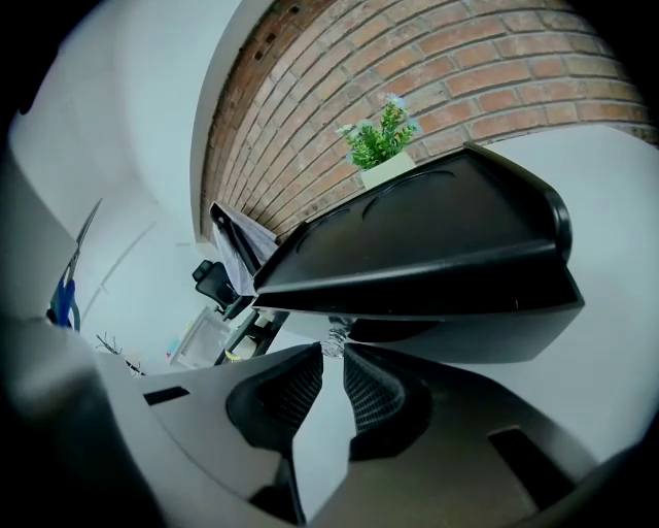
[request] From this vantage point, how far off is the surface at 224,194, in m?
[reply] 0.91 metres
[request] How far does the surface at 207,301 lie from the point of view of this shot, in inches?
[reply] 76 inches
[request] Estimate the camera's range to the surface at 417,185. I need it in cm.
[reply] 11 centimetres
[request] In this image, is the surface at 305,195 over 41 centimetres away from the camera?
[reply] yes
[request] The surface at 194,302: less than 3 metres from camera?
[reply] yes
